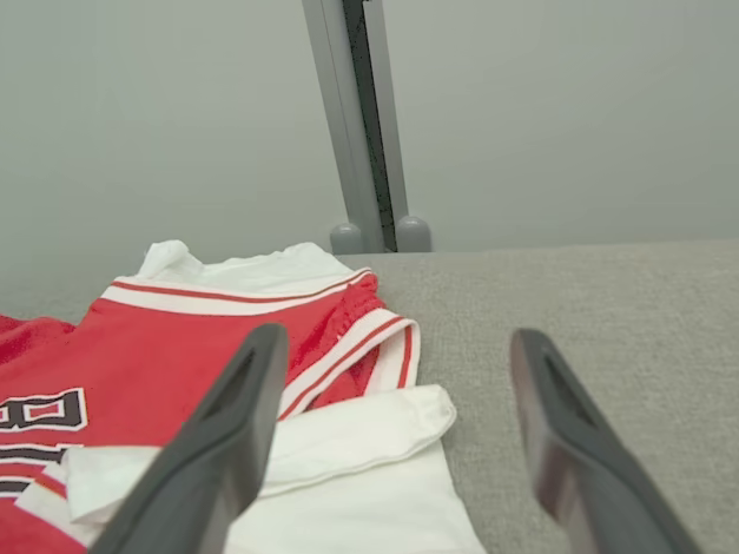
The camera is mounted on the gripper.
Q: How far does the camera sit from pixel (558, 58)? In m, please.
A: 0.548 metres, roughly.
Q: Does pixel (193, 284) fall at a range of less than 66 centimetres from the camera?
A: yes
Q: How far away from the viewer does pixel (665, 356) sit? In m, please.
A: 0.239 metres.
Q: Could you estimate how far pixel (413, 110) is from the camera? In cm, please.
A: Roughly 59.9 centimetres from the viewpoint.
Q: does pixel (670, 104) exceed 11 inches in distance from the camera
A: yes
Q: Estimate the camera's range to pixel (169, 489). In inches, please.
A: That's 2.8 inches.
